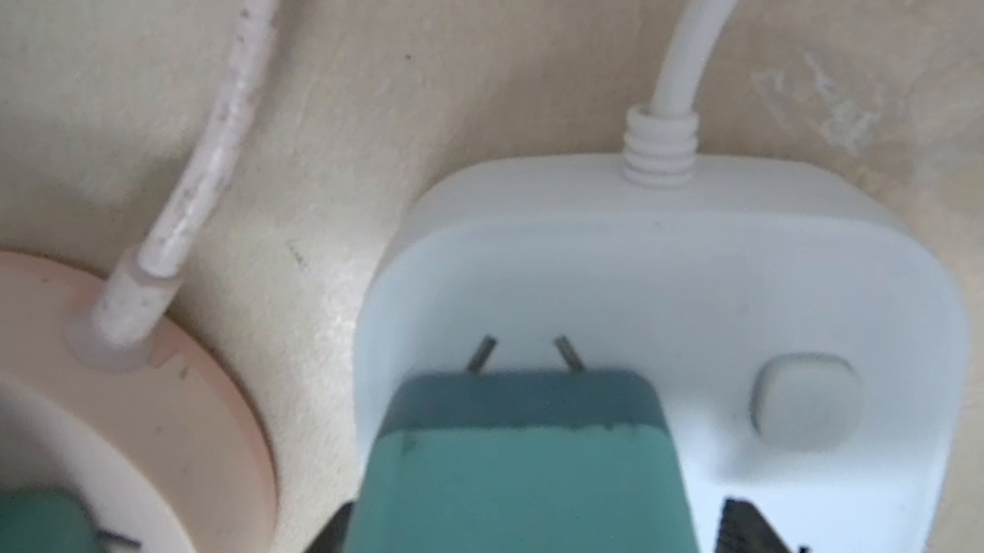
Question: If the white power strip near column 826, row 256 switched sides relative to the gripper, would it end up on the camera's right?
Answer: No.

Question: Which image direction, right or left, takes a centred tool toward the white power strip near column 826, row 256?
Answer: Right.

